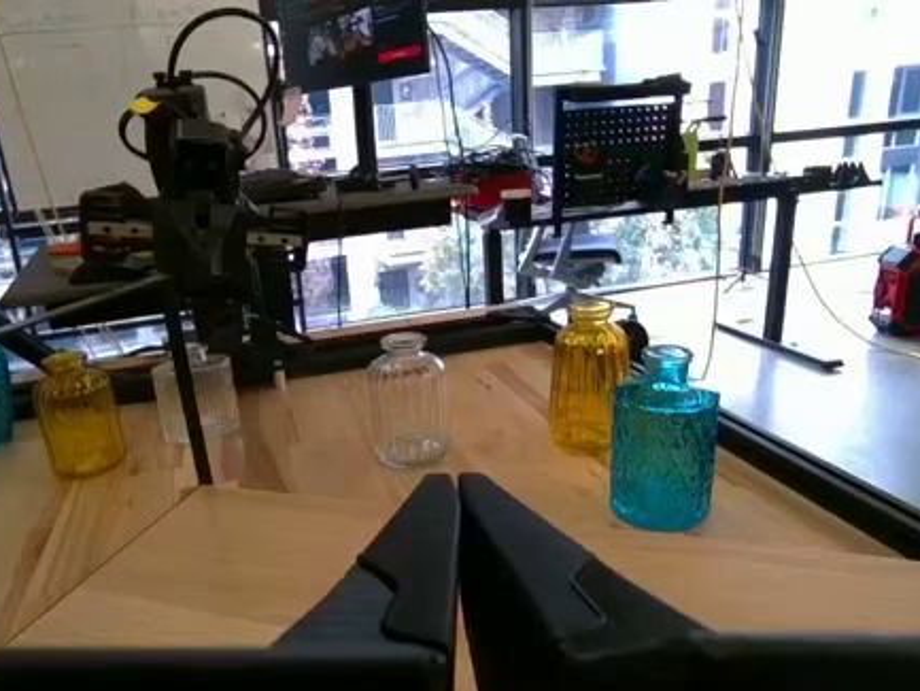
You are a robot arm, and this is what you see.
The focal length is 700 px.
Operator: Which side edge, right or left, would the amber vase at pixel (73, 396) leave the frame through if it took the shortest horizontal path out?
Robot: left
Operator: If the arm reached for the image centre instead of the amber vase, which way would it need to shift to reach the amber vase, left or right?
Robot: left
